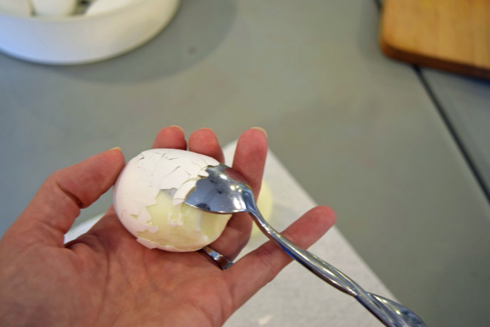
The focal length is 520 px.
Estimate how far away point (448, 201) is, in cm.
29.3
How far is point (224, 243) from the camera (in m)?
0.247
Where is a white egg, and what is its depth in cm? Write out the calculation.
Position in the image: (165, 201)
Edges: (134, 157), (199, 248)
Span in pixels = √((199 - 134)² + (248 - 157)²) = 112 px
True span ≈ 4.8 cm
Distance from the camera = focal length · true span / span in pixels = 520 · 4.8 / 112 = 22.3 cm
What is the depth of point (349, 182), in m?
0.301
